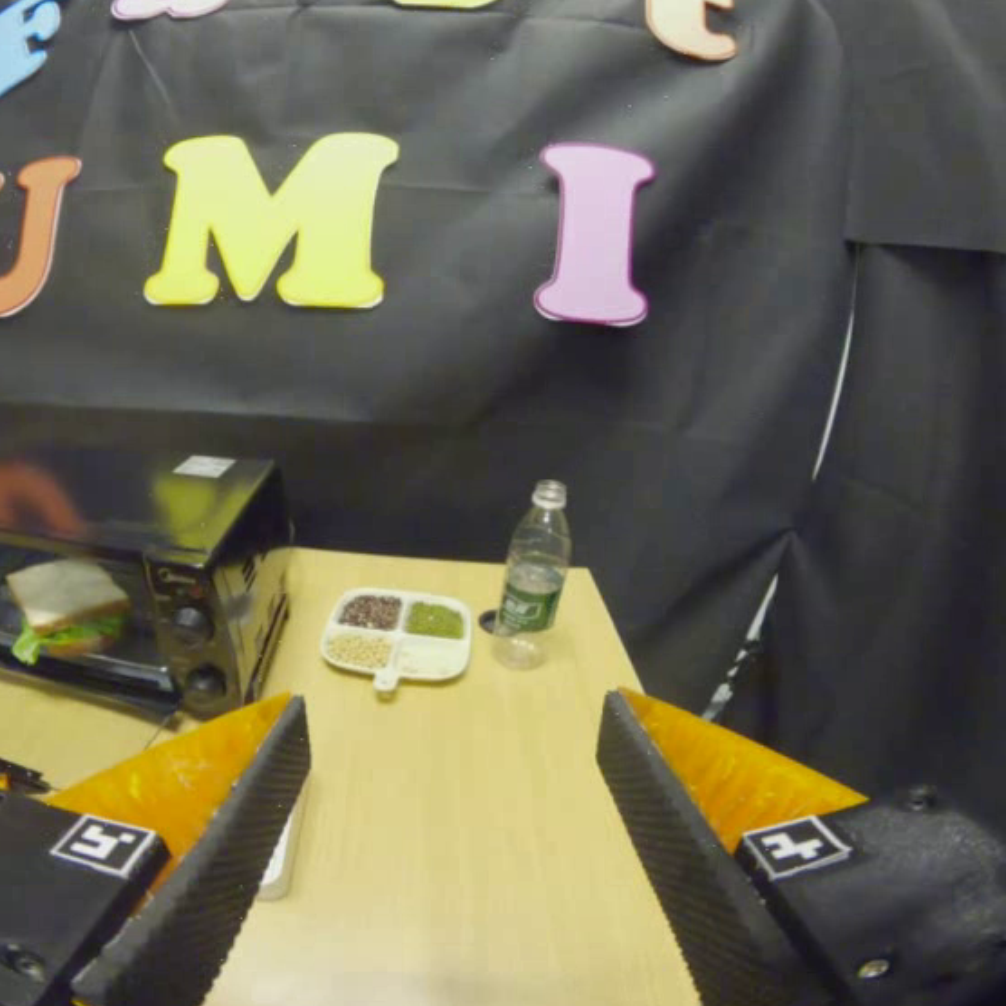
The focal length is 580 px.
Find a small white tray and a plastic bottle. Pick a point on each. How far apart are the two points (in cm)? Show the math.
Small white tray: pixel (426, 657), depth ≈ 60.3 cm
Plastic bottle: pixel (540, 540), depth ≈ 56.3 cm
Difference across the image ≈ 18.8 cm
Depth difference = 60.3 - 56.3 = 4.0 cm
Straight-line distance = √(difference across the image² + depth difference²) = √(18.8² + 4.0²) = 19.2 cm
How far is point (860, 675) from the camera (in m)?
0.668
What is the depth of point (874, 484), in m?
0.699
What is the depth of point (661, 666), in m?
0.997
